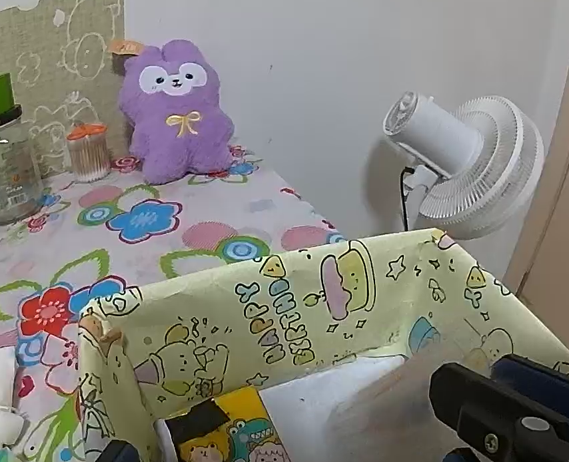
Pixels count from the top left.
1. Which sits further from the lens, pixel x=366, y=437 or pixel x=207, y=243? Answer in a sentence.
Pixel x=207, y=243 is the farther one.
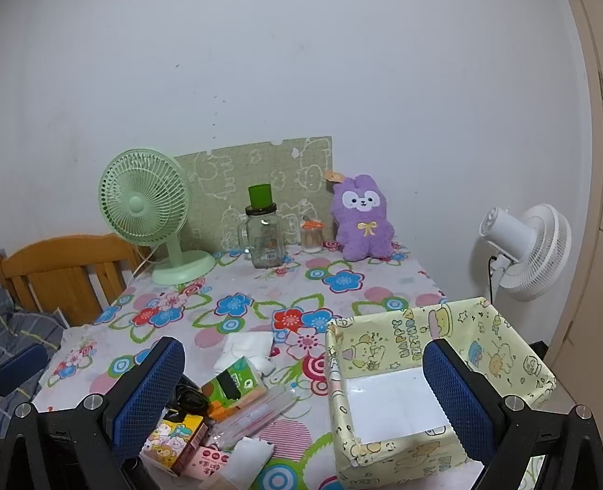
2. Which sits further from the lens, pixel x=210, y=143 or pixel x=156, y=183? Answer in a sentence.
Pixel x=210, y=143 is the farther one.
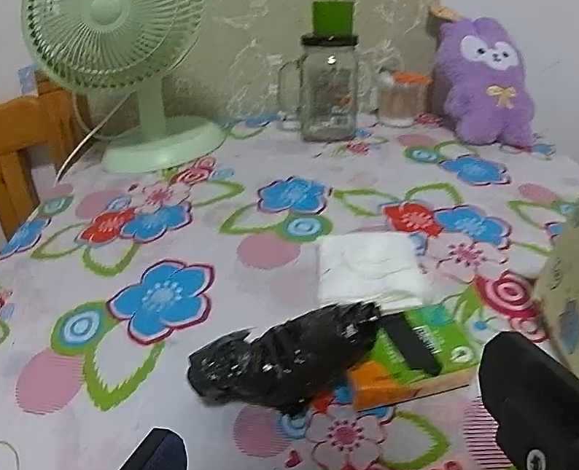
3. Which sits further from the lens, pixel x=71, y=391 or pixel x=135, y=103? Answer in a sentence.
Pixel x=135, y=103 is the farther one.
